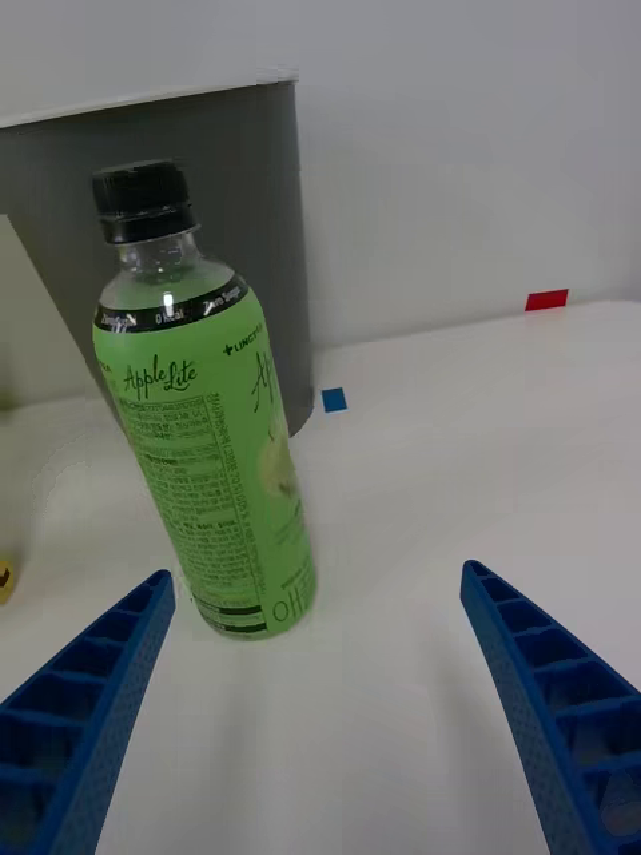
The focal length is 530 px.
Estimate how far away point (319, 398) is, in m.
0.449
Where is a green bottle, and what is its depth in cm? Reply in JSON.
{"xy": [190, 366], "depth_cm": 17.2}
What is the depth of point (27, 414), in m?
0.505
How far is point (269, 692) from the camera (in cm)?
23.1
